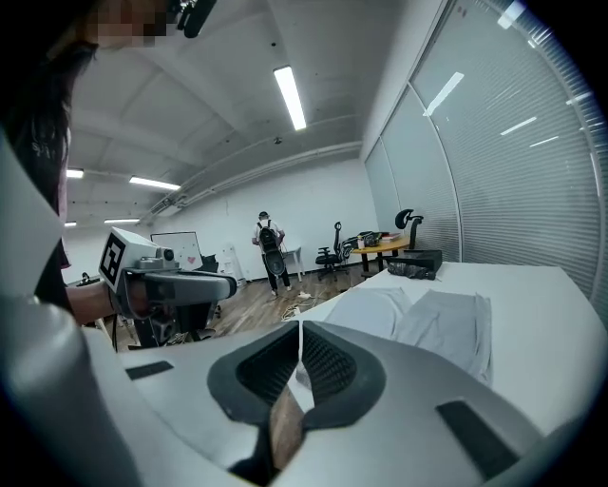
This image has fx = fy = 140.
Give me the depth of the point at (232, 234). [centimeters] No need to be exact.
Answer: 357
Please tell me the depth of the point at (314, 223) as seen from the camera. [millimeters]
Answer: 3250
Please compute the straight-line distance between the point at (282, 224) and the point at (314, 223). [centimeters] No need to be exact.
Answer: 77
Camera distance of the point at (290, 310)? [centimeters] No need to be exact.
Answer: 195
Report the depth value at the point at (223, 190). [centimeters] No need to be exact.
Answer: 346
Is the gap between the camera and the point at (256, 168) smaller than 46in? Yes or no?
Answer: No
